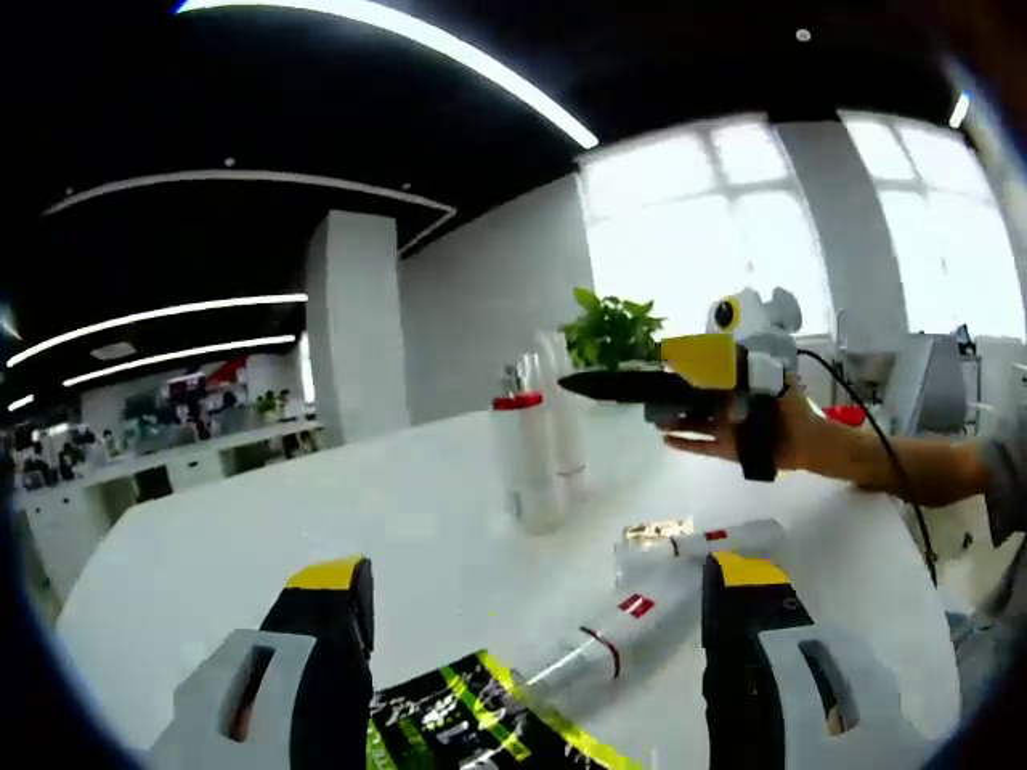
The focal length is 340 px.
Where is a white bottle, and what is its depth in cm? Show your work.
Location: (533, 496)
Endpoints: (497, 455), (551, 445)
Apparent span = √((551 − 497)² + (455 − 445)²) = 55 px
Physical span ≈ 4.9 cm
Depth = focal length × physical span / apparent span = 340 × 4.9 / 55 = 30.3 cm
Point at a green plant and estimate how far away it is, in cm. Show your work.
Location: (612, 336)
Endpoints: (567, 325), (652, 335)
Apparent span = √((652 − 567)² + (335 − 325)²) = 86 px
Physical span ≈ 25.7 cm
Depth = focal length × physical span / apparent span = 340 × 25.7 / 86 = 101.6 cm
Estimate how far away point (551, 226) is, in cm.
257.1
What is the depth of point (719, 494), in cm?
31.3
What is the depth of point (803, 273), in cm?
155.7
